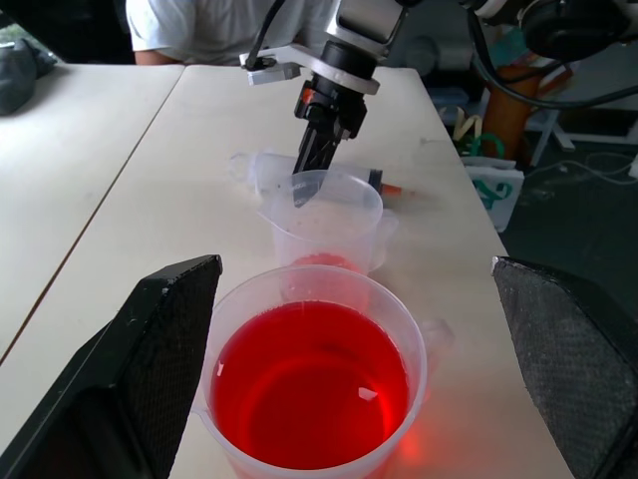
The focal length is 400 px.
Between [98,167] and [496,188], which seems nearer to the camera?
[98,167]

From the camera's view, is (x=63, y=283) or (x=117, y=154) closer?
(x=63, y=283)

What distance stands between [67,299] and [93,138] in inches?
10.03

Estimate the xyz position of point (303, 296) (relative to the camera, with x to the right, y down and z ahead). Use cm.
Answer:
(-0.8, 2.7, 19.8)

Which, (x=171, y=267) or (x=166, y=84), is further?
(x=166, y=84)

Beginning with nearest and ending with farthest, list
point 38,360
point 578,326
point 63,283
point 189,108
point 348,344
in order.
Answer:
point 578,326, point 348,344, point 38,360, point 63,283, point 189,108

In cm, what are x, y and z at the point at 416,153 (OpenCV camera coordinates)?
(11.3, -10.7, 46.4)

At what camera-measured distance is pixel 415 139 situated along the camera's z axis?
1.606ft

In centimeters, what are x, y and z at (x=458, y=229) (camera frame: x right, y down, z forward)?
(12.9, -1.4, 36.9)

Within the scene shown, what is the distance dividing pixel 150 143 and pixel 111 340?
45.7cm

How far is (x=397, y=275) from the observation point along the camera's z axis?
32.0cm

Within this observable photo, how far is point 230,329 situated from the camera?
18.1cm

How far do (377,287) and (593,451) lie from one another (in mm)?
124

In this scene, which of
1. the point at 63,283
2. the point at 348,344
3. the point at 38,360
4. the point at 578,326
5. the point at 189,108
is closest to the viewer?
the point at 578,326

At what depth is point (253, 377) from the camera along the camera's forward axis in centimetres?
20.3

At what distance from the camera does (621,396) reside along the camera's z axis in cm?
6.0

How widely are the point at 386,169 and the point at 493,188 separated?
3.448 ft

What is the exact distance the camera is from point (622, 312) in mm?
65

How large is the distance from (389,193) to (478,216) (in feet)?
0.298

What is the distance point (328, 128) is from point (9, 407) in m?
0.293

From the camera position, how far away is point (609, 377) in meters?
0.060

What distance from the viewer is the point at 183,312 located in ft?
0.253

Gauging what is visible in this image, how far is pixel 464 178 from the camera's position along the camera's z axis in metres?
0.432
